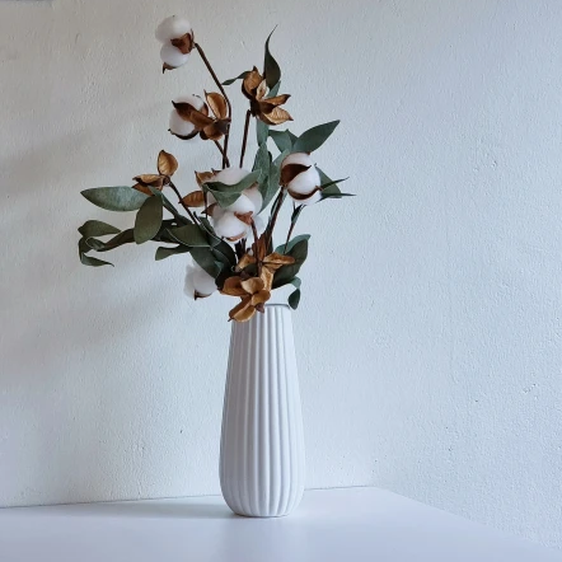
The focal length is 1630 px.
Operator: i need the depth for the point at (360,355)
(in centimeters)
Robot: about 166 cm
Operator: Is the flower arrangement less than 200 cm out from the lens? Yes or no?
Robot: yes
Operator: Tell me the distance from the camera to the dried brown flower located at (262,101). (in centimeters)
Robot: about 149 cm
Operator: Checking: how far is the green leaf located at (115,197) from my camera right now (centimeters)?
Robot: about 149 cm
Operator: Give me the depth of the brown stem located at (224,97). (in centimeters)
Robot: about 152 cm
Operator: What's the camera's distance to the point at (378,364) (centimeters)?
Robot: about 166 cm
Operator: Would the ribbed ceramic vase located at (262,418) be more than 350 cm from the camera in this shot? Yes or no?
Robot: no
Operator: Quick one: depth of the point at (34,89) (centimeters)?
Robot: about 159 cm
